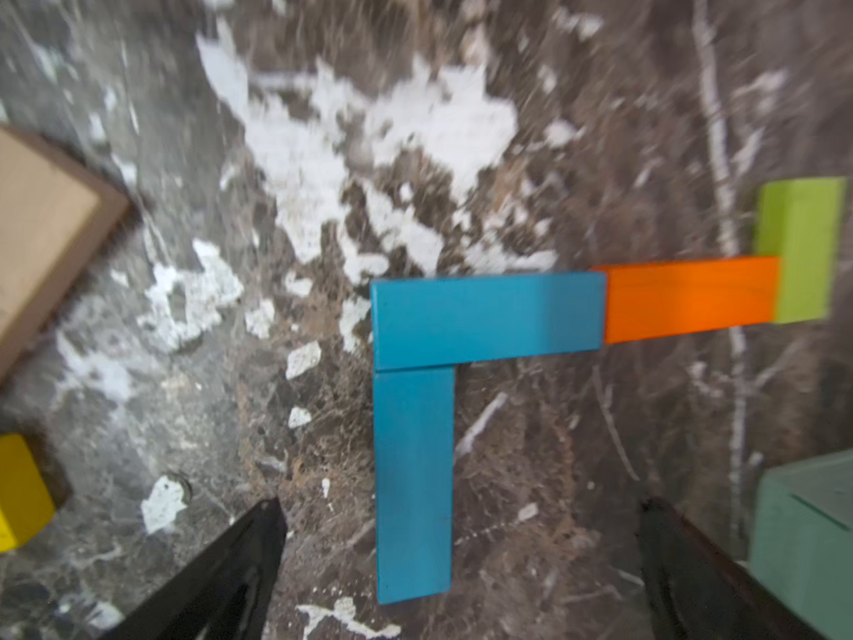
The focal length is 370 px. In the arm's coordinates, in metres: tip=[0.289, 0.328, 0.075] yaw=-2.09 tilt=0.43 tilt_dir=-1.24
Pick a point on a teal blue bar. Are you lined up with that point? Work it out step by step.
Teal blue bar: at (413, 394)
Going straight down, the gripper lands at: (426, 436)
Offset right in the image: about -0.004 m
Offset up in the image: about 0.016 m
Image right, in the arm's axes = (cos(yaw), sin(yaw)) = (cos(-2.09), sin(-2.09)) = (-0.496, -0.868)
Image up, in the arm's axes = (-sin(yaw), cos(yaw)) = (0.868, -0.496)
Move = offset right * image right + offset up * image up = -0.004 * (-0.496, -0.868) + 0.016 * (0.868, -0.496) = (0.016, -0.004) m
Goal = tip + move = (0.289, 0.328) + (0.016, -0.004) = (0.305, 0.324) m
Distance to move = sqrt(0.016^2 + (-0.004)^2) = 0.016 m
Lined up (within 0.02 m)? 0.016 < 0.02, so yes
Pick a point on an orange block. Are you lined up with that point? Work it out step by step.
Orange block: at (664, 297)
Going straight down, the gripper lands at: (426, 436)
Offset right in the image: about 0.098 m
Offset up in the image: about 0.046 m
Image right, in the arm's axes = (cos(yaw), sin(yaw)) = (cos(-2.09), sin(-2.09)) = (-0.496, -0.868)
Image up, in the arm's axes = (-sin(yaw), cos(yaw)) = (0.868, -0.496)
Move = offset right * image right + offset up * image up = 0.098 * (-0.496, -0.868) + 0.046 * (0.868, -0.496) = (-0.009, -0.108) m
Goal = tip + move = (0.289, 0.328) + (-0.009, -0.108) = (0.280, 0.220) m
Distance to move = sqrt((-0.009)^2 + (-0.108)^2) = 0.108 m
Lined up (within 0.02 m)? 0.108 >= 0.02, so no
